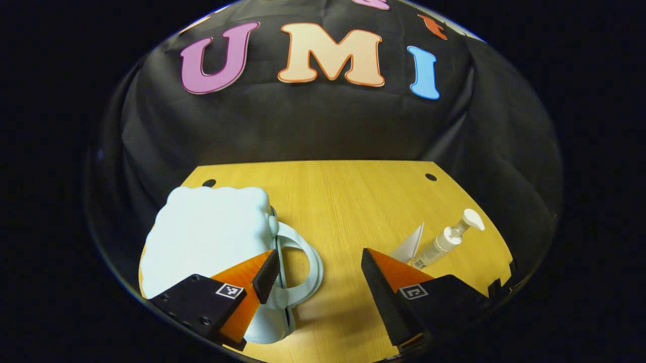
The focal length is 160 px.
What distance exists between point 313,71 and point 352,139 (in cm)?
31.1

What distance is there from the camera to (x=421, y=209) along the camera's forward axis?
42.9 centimetres

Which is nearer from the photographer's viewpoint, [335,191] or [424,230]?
[424,230]

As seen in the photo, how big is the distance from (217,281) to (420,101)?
74.6 centimetres

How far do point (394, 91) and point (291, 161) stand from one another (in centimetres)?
49.5

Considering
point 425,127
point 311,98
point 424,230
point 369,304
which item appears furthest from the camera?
point 425,127

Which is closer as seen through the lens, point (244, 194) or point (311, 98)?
point (244, 194)

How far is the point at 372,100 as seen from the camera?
0.466 metres

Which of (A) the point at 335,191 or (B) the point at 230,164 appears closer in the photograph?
(A) the point at 335,191

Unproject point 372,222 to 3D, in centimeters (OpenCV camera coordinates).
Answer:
(12.4, 10.6, 38.7)

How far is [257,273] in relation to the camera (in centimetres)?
9.6

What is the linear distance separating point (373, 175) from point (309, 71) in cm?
45.4

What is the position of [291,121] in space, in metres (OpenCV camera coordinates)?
(-0.104, -0.243, 0.492)

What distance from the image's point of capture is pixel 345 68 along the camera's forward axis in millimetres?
377

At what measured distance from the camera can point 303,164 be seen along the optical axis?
59.0 centimetres

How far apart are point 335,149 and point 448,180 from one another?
21.16 inches

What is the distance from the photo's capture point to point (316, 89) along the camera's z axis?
424 millimetres

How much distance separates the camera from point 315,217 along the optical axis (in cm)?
38.4

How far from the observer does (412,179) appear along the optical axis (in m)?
0.553

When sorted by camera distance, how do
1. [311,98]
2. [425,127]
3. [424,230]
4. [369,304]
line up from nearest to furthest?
[369,304] < [424,230] < [311,98] < [425,127]

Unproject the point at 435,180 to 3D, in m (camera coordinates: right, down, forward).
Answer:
(0.478, -0.025, 0.566)

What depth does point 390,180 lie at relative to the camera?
540 mm

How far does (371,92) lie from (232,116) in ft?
1.571
